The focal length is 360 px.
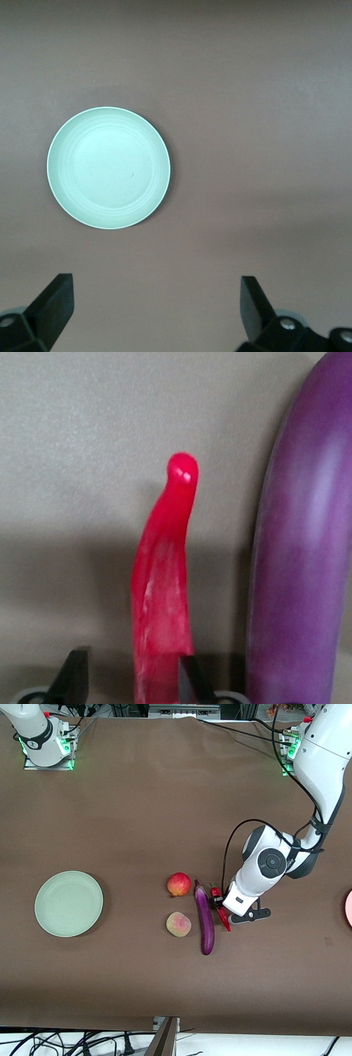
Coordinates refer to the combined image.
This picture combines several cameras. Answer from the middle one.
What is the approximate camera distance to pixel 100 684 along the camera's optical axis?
0.526 feet

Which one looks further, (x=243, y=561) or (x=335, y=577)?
(x=243, y=561)

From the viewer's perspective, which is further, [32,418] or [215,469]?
[215,469]

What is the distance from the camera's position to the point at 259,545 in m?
0.154

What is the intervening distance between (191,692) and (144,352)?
0.449 feet

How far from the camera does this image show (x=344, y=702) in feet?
0.640

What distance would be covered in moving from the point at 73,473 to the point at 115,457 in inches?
0.77

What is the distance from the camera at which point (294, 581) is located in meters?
0.144

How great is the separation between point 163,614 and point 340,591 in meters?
0.072

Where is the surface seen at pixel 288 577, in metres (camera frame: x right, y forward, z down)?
(0.044, 0.145, 0.020)

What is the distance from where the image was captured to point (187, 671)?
139 millimetres

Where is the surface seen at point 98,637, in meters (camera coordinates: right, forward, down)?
(-0.035, 0.158, 0.049)

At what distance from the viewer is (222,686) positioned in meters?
0.176

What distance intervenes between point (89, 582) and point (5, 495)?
0.050 metres

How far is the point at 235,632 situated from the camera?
0.175m

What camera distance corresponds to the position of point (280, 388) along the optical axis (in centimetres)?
17.2
